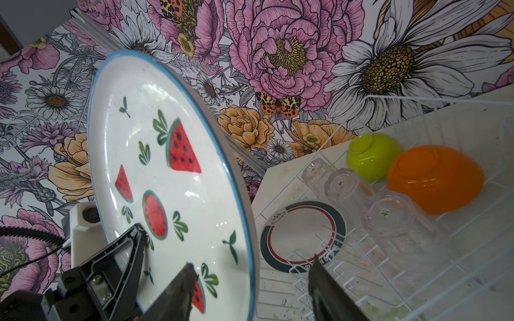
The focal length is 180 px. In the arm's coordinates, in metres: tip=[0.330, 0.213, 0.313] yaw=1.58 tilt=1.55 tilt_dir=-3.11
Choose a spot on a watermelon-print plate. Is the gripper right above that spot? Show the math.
Watermelon-print plate: at (168, 183)
Going straight down, the gripper lands at: (249, 272)
Error right in the image ~ -0.023 m
Error up in the image ~ 0.050 m
Image right, in the arm's axes = (cos(yaw), sin(yaw)) = (cos(1.58), sin(1.58)) = (-0.009, 1.000)
Image up, in the arm's axes = (-sin(yaw), cos(yaw)) = (-1.000, -0.009)
Move = error right * image right + error up * image up = -0.023 * (-0.009, 1.000) + 0.050 * (-1.000, -0.009) = (-0.050, -0.023) m
New position = tip + move = (0.330, 0.213) + (-0.050, -0.023) = (0.280, 0.190) m
Length of the move = sqrt((-0.050)**2 + (-0.023)**2) = 0.055 m
Lined up (within 0.02 m)? 0.055 >= 0.02, so no
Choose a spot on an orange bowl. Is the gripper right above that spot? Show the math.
Orange bowl: at (432, 173)
Going straight down, the gripper lands at: (249, 272)
Error right in the image ~ 0.147 m
Error up in the image ~ 0.165 m
Image right, in the arm's axes = (cos(yaw), sin(yaw)) = (cos(1.58), sin(1.58)) = (-0.009, 1.000)
Image up, in the arm's axes = (-sin(yaw), cos(yaw)) = (-1.000, -0.009)
Move = error right * image right + error up * image up = 0.147 * (-0.009, 1.000) + 0.165 * (-1.000, -0.009) = (-0.166, 0.146) m
New position = tip + move = (0.330, 0.213) + (-0.166, 0.146) = (0.164, 0.359) m
Length of the move = sqrt((-0.166)**2 + 0.146**2) = 0.221 m
Lined up (within 0.02 m)? 0.221 >= 0.02, so no
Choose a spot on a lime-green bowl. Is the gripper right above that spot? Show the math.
Lime-green bowl: at (373, 149)
Going straight down, the gripper lands at: (249, 272)
Error right in the image ~ 0.128 m
Error up in the image ~ 0.280 m
Image right, in the arm's axes = (cos(yaw), sin(yaw)) = (cos(1.58), sin(1.58)) = (-0.009, 1.000)
Image up, in the arm's axes = (-sin(yaw), cos(yaw)) = (-1.000, -0.009)
Move = error right * image right + error up * image up = 0.128 * (-0.009, 1.000) + 0.280 * (-1.000, -0.009) = (-0.281, 0.125) m
New position = tip + move = (0.330, 0.213) + (-0.281, 0.125) = (0.049, 0.338) m
Length of the move = sqrt((-0.281)**2 + 0.125**2) = 0.308 m
Lined up (within 0.02 m)? 0.308 >= 0.02, so no
